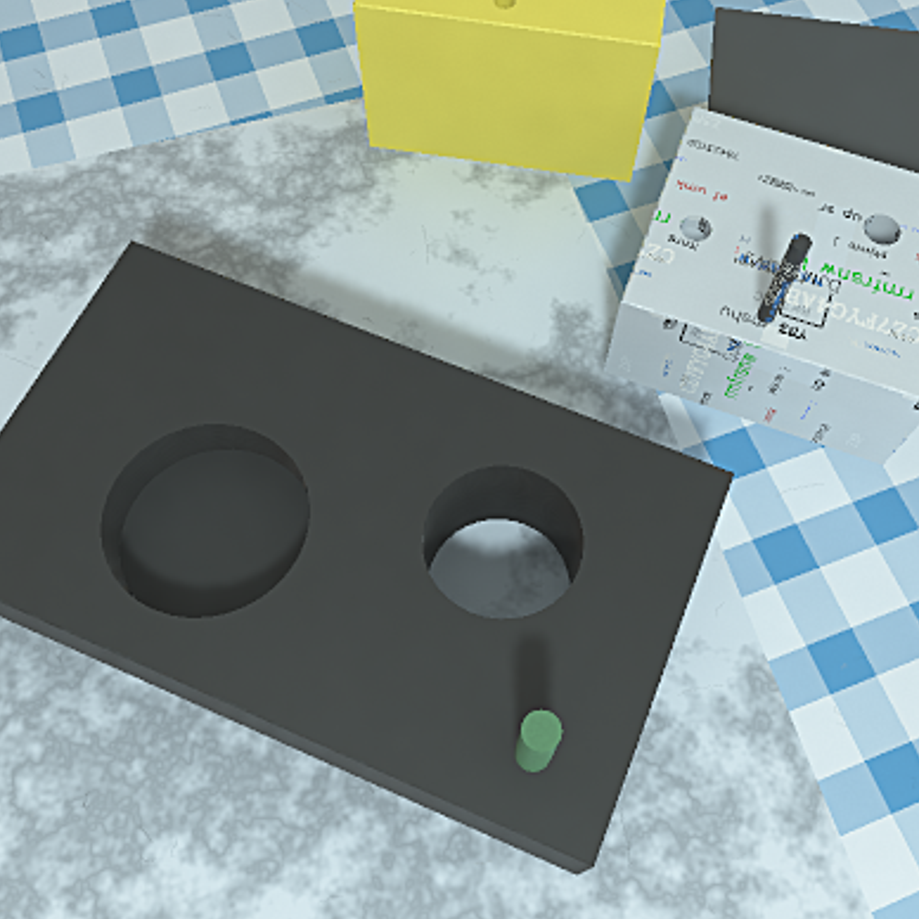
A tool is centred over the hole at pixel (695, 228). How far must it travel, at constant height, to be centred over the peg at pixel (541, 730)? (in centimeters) 14.2 cm
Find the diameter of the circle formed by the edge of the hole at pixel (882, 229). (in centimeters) 1.0 cm
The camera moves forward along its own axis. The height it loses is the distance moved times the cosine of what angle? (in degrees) 24°
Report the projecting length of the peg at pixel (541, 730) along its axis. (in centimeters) 2.8 cm
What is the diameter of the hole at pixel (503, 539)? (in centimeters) 3.7 cm
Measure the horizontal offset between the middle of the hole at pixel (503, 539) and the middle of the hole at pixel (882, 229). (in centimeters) 13.4 cm
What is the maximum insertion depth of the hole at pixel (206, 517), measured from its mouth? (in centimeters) 1.5 cm
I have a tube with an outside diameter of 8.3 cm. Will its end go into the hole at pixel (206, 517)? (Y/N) N
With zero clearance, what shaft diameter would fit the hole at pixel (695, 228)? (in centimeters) 0.8 cm
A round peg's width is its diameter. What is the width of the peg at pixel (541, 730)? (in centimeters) 0.8 cm
